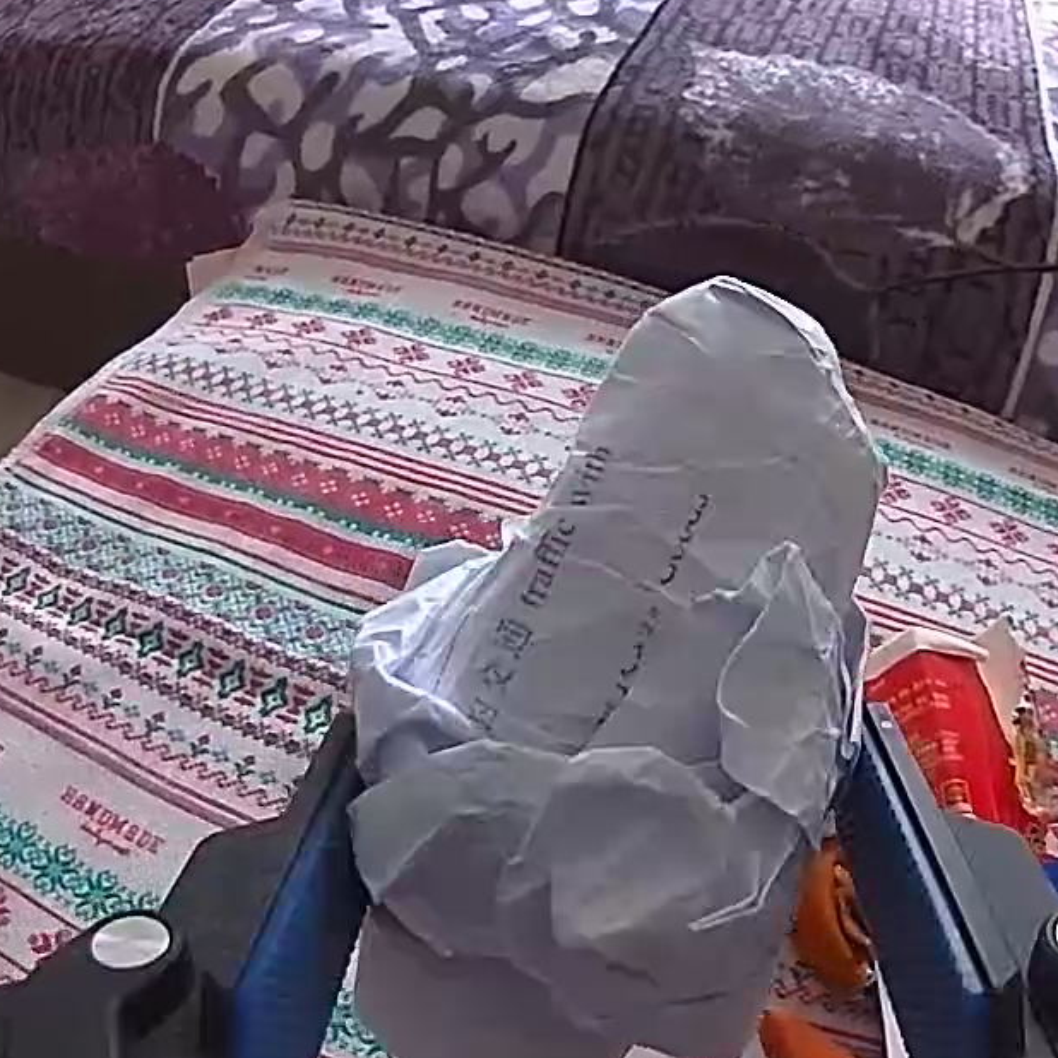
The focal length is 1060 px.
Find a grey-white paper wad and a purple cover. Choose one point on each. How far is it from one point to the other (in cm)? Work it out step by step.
Grey-white paper wad: at (610, 707), depth: about 9.3 cm
Purple cover: at (637, 52), depth: about 58.5 cm
Difference across the image: about 27.1 cm
Depth difference = 58.5 - 9.3 = 49.2 cm
Straight-line distance = sqrt(difference across the image^2 + depth difference^2) = sqrt(27.1^2 + 49.2^2) = 56.2 cm
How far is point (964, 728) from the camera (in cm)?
31.2
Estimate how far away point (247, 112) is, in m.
0.593
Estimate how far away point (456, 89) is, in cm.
56.9
